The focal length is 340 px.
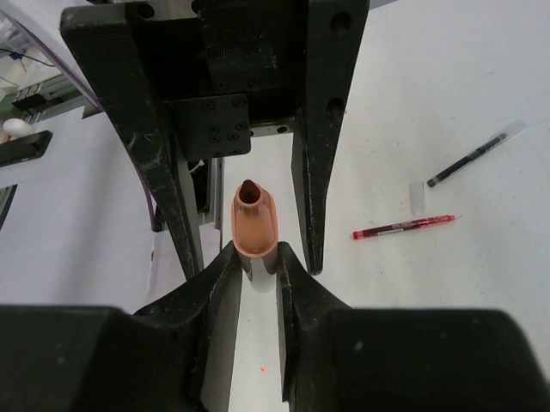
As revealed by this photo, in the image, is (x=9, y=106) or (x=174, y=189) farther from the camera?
(x=9, y=106)

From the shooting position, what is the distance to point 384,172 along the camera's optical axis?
0.449m

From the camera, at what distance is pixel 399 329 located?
0.034 meters

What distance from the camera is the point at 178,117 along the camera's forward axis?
16.0cm

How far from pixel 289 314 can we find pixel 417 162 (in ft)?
1.365

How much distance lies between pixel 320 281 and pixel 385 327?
0.377 m

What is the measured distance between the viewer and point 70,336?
0.106 ft

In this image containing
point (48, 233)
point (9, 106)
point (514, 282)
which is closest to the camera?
point (514, 282)

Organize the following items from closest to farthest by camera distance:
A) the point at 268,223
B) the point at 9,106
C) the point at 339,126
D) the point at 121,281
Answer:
the point at 268,223, the point at 339,126, the point at 121,281, the point at 9,106

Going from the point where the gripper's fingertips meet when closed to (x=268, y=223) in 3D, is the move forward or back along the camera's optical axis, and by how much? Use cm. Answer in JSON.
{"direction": "back", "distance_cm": 4.9}

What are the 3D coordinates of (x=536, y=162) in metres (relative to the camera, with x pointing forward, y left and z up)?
(0.389, -0.305, 0.057)

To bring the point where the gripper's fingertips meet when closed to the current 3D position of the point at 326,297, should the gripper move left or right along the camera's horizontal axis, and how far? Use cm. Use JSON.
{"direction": "right", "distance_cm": 2.0}

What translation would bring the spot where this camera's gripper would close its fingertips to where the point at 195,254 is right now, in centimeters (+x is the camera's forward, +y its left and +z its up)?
(0.5, 3.0, -0.3)

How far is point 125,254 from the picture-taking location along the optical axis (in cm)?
53.0

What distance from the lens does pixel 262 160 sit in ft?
1.746

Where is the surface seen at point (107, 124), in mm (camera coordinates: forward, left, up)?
(737, 370, 190)

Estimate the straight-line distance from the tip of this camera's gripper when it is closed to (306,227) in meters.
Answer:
0.024

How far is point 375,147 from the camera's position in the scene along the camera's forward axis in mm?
474

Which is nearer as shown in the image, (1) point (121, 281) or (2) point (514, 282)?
(2) point (514, 282)

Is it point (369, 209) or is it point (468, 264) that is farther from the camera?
point (369, 209)

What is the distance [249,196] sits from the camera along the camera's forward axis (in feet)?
0.302

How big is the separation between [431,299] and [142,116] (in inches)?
13.24

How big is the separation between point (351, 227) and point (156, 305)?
0.367m

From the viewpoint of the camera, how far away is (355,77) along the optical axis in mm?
558

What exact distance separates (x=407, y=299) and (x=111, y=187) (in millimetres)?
539

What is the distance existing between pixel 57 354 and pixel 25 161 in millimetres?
942

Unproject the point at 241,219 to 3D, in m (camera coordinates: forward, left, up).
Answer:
(0.096, 0.010, -0.002)
